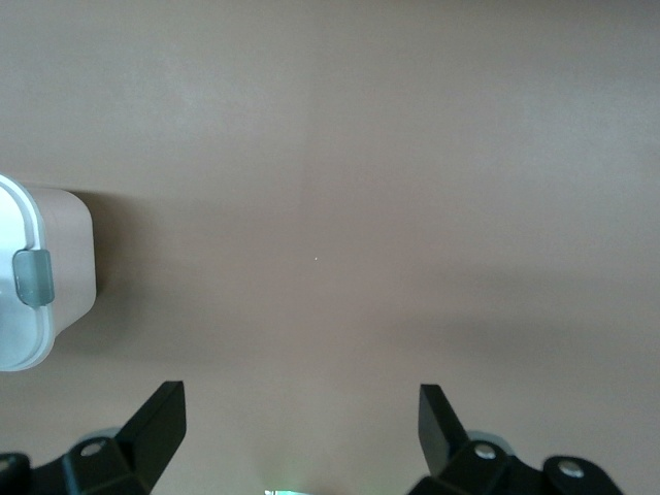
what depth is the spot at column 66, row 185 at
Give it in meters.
0.582 meters
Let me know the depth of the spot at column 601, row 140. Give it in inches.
21.4 inches
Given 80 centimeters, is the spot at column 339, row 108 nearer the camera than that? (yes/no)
Yes
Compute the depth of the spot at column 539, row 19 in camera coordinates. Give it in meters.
0.515 meters
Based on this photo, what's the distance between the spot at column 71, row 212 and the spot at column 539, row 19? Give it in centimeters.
66.8 centimeters
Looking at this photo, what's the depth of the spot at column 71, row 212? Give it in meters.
0.528 meters
